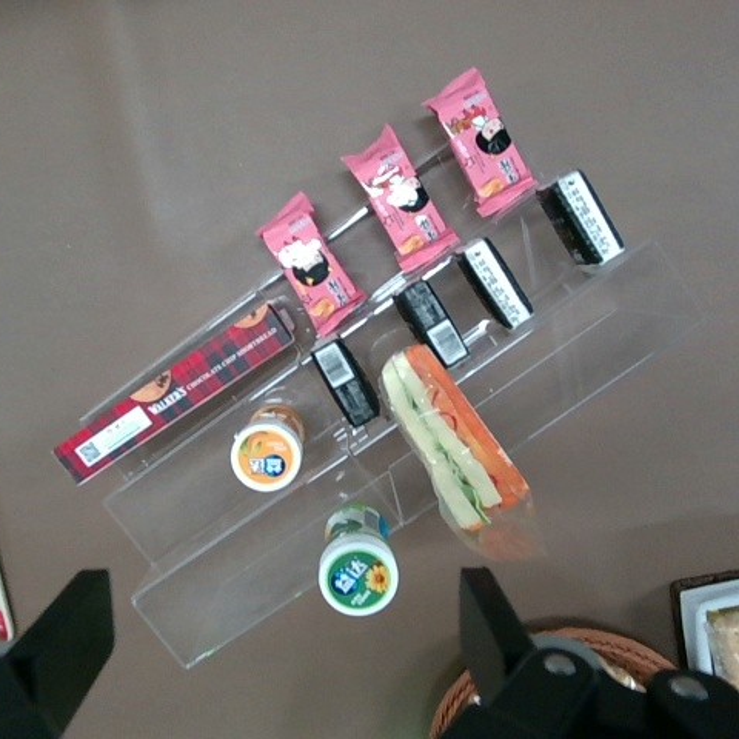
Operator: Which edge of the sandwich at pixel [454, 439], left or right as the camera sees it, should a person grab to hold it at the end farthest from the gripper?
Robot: right
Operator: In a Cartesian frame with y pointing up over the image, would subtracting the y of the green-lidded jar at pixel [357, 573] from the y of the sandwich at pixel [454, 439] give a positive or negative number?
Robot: positive
